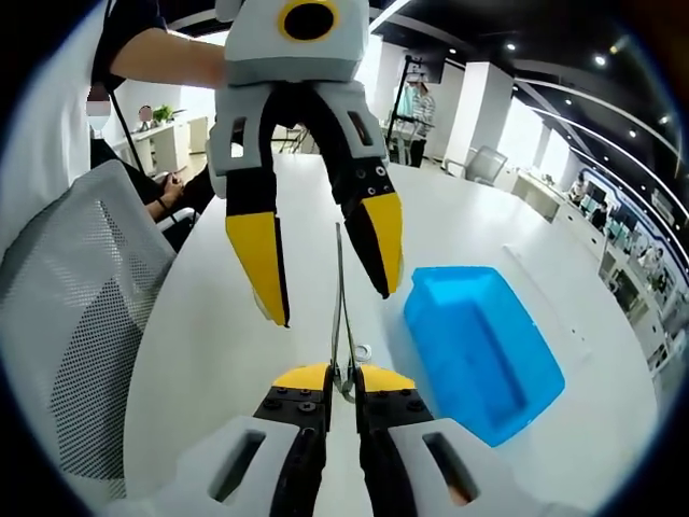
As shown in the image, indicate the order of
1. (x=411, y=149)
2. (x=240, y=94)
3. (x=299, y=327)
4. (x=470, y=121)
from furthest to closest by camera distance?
(x=470, y=121), (x=411, y=149), (x=299, y=327), (x=240, y=94)

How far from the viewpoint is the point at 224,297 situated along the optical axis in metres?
0.21

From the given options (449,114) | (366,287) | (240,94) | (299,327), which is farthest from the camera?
(449,114)

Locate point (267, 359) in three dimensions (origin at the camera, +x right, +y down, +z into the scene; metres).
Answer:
(-0.064, 0.079, 0.168)

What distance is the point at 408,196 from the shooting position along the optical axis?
0.48m

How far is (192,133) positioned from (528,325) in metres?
4.39

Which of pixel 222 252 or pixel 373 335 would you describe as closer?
pixel 373 335

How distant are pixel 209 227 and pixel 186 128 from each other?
3.50 meters

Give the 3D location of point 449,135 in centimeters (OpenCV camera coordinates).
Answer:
(204.0, -252.6, 363.0)

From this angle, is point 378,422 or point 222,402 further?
point 222,402

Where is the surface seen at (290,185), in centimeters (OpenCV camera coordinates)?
(-11.2, -15.7, 43.3)

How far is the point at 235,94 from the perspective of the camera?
84mm

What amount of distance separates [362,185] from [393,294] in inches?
6.58

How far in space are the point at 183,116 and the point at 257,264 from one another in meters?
4.42

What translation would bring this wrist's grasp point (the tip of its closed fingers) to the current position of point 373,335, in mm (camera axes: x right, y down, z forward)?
(21, 5, 78)

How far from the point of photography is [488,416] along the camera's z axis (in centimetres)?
14.1

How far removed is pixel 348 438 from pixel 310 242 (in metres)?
0.23

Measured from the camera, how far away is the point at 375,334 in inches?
8.03

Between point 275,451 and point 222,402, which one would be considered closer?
point 275,451

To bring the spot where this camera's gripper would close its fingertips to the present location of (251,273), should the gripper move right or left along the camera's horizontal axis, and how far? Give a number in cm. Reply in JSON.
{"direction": "left", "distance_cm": 4.2}

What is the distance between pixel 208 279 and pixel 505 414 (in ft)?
1.11

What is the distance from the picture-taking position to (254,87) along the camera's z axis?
0.286 feet

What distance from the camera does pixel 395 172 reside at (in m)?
0.61

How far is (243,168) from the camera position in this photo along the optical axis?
0.09 meters

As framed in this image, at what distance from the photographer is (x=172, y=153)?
2.17 m

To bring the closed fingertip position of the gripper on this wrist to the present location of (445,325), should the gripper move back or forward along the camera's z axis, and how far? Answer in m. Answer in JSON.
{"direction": "forward", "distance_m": 0.031}

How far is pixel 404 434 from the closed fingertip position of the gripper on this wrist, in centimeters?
7.6
